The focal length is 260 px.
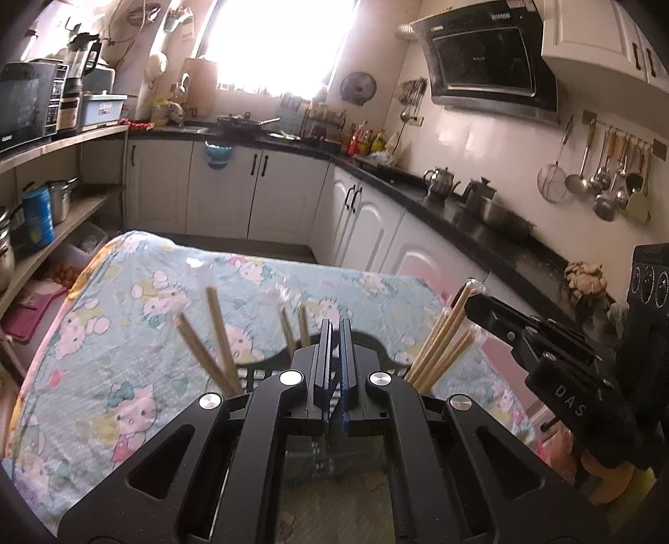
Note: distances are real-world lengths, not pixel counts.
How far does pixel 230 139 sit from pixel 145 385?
135.7cm

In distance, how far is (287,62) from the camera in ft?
5.05

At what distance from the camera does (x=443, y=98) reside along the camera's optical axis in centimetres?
121.1

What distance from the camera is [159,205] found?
1265 millimetres

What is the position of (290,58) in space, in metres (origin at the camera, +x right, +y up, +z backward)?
(-0.340, 1.647, -1.523)

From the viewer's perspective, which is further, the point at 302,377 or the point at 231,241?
the point at 231,241

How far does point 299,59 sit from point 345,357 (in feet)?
7.36

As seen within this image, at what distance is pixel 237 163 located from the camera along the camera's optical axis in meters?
1.31

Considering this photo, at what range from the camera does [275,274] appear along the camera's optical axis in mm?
509

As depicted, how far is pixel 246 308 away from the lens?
0.40 meters

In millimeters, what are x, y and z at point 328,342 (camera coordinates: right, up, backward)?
(-2, -31, -104)

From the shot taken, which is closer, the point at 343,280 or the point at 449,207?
the point at 343,280

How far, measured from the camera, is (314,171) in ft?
4.86

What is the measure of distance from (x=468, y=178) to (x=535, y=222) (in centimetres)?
46.7

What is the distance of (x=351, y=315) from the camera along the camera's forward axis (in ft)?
1.53

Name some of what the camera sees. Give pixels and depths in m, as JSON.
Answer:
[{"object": "Hello Kitty tablecloth", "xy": [126, 335], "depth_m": 0.265}]

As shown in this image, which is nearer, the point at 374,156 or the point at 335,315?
the point at 335,315

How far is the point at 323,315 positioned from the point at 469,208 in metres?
0.89
